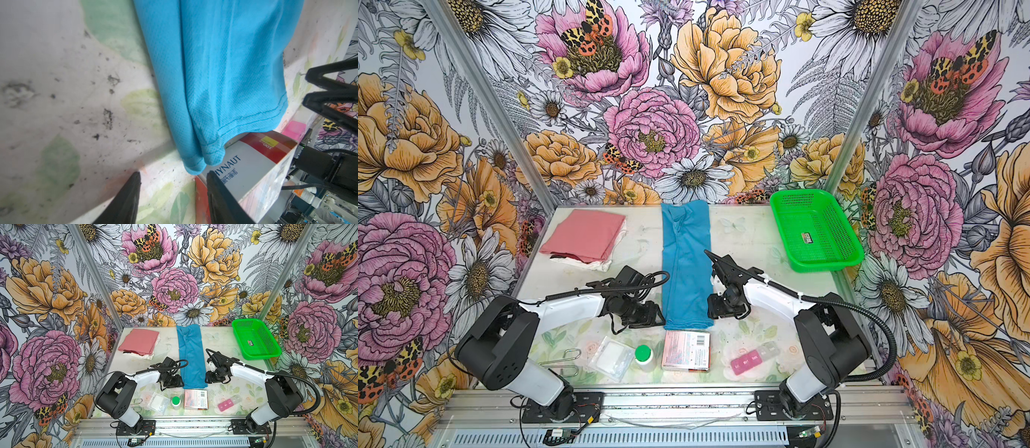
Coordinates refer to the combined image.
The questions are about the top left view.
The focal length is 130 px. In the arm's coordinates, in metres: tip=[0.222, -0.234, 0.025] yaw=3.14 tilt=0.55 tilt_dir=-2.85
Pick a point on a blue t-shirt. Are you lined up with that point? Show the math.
Blue t-shirt: pixel (213, 68)
Spot straight below the gripper: (163, 165)
Offset right in the image ≈ 0.038 m
Offset up in the image ≈ 0.075 m
Image right, in the arm's axes = (cos(yaw), sin(yaw)) = (cos(3.14), sin(3.14)) = (-1.000, 0.002)
Image up, in the arm's axes = (-sin(yaw), cos(yaw)) = (-0.002, -1.000)
Move = offset right * image right + offset up * image up = 0.038 * (-1.000, 0.002) + 0.075 * (-0.002, -1.000) = (-0.038, -0.075) m
Goal = tip + move = (0.222, -0.234) + (-0.038, -0.075) = (0.184, -0.309) m
Length of the move = sqrt((-0.038)^2 + (-0.075)^2) = 0.084 m
Lined up (within 0.02 m)? 0.084 >= 0.02, so no
